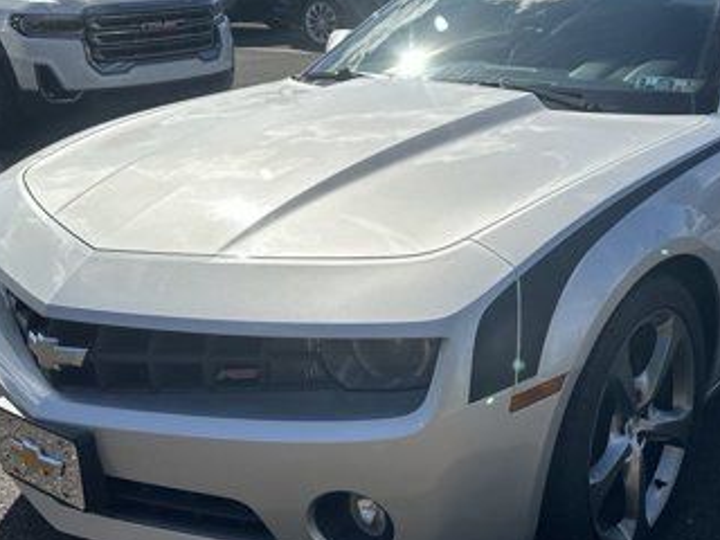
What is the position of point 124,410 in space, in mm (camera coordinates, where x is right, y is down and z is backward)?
(-481, 288, -2213)

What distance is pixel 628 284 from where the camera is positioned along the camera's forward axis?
233 centimetres

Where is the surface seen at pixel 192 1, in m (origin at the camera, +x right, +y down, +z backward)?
(-1.27, -2.06, -8.05)

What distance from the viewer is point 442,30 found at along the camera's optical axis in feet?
12.6

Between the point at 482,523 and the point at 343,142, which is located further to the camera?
the point at 343,142

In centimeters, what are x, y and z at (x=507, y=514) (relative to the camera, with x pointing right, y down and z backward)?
(31, 50, -217)

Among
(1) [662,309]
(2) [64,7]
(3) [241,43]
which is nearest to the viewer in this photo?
(1) [662,309]

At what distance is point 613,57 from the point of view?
3353mm

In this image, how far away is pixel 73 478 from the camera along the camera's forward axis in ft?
7.47

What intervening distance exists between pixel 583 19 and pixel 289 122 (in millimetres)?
1138

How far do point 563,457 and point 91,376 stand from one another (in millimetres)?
1034

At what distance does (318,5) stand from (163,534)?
11463 mm

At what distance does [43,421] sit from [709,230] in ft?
5.52

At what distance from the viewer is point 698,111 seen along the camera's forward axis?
9.92 feet

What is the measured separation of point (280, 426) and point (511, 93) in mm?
1585

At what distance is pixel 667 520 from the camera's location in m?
2.74

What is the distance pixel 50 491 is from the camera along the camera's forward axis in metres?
2.36

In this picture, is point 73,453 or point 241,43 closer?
point 73,453

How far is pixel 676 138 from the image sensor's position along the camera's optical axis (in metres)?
2.81

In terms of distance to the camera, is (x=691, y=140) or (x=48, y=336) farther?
(x=691, y=140)

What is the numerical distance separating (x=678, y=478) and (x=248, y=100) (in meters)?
1.89

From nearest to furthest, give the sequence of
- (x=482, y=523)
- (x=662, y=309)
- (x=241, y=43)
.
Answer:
(x=482, y=523)
(x=662, y=309)
(x=241, y=43)

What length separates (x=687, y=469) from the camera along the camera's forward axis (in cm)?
285
